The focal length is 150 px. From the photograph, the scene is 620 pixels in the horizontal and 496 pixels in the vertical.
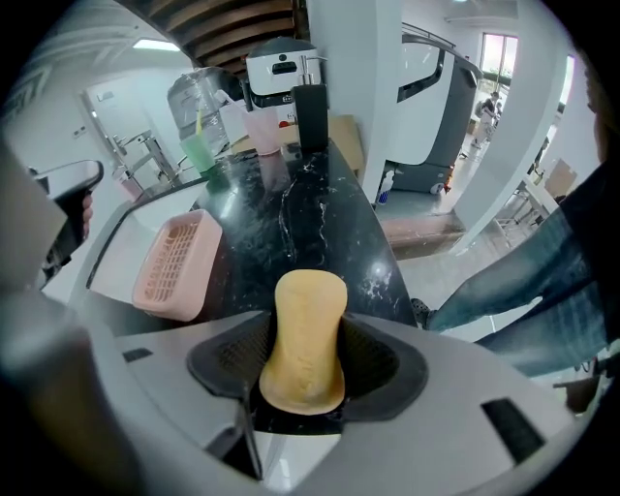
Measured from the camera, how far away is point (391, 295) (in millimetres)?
107

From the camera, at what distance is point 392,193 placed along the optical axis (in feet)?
3.281

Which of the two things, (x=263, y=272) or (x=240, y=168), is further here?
(x=240, y=168)

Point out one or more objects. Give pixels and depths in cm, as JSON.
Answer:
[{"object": "worktop", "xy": [299, 233], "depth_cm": 15.5}]

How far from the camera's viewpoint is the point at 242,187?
0.748 ft

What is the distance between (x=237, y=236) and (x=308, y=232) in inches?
3.33

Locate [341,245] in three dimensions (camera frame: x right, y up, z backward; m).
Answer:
(0.031, -0.004, -0.141)

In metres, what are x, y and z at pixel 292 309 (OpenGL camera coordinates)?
(-0.012, -0.048, -0.097)

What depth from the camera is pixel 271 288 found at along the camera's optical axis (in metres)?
0.122

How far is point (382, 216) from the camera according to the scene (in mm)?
891

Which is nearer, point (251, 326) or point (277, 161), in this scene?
point (251, 326)

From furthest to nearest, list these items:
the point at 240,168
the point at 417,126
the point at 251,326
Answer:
the point at 417,126 > the point at 240,168 > the point at 251,326

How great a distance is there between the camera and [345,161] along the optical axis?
243 millimetres

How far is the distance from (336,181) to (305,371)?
0.729 ft

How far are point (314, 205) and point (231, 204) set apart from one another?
0.421 ft

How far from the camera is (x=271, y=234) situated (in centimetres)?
15.8

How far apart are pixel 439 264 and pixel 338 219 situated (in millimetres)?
1293

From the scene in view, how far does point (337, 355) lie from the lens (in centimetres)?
9.2
